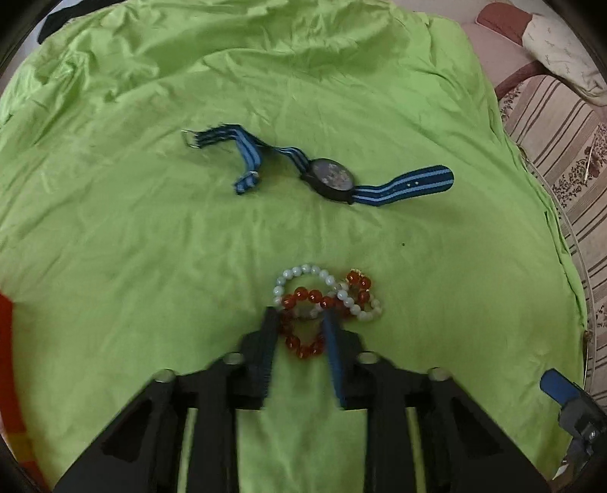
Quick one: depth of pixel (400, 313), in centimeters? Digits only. 14
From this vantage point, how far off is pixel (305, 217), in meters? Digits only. 0.16
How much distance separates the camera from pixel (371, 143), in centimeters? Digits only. 22
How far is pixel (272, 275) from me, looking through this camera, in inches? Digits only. 5
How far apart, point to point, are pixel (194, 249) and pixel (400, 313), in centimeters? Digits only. 13
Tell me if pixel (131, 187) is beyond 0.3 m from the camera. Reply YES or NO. NO
